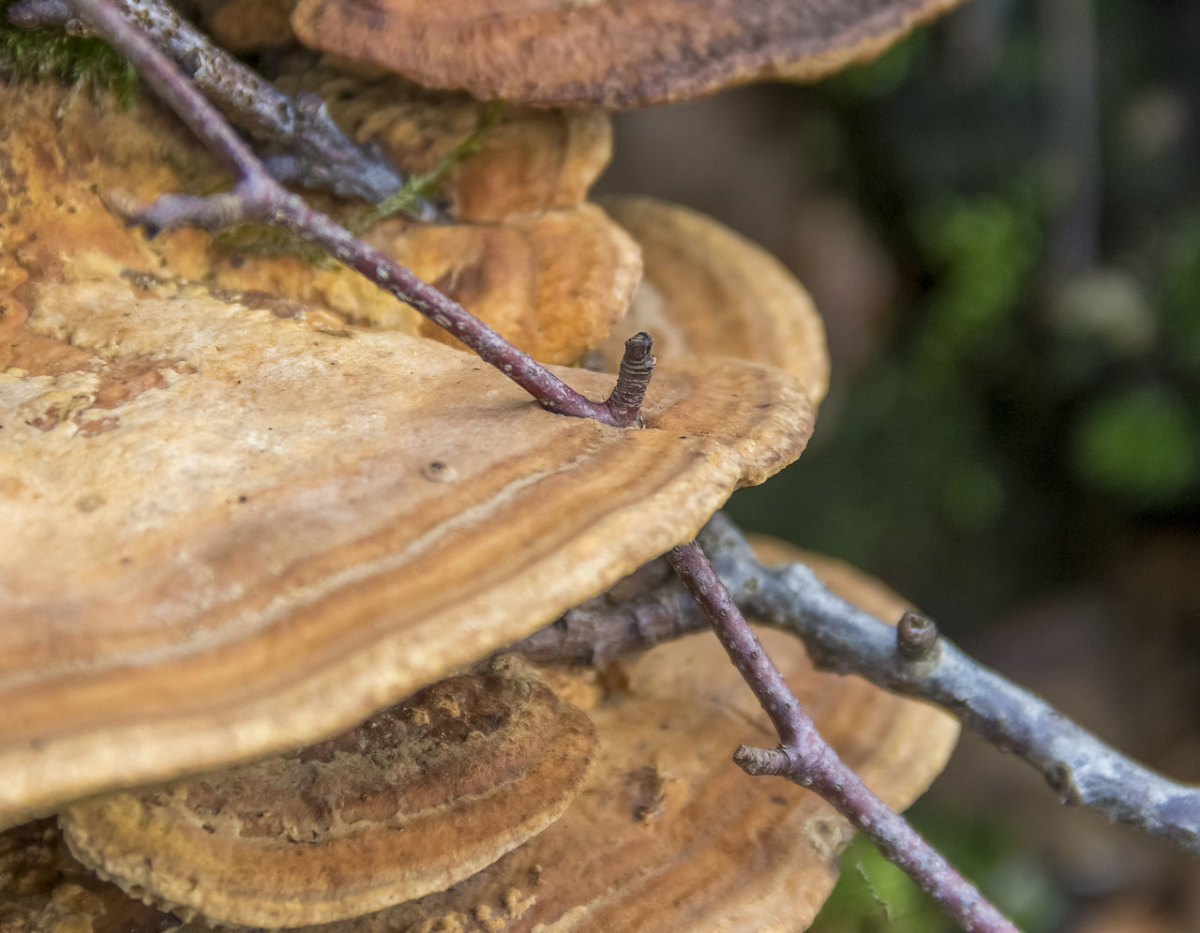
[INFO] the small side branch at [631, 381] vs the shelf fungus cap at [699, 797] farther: The shelf fungus cap.
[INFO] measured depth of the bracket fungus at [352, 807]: 14.2 centimeters.
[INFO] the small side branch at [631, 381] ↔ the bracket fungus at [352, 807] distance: 5.2 centimeters.
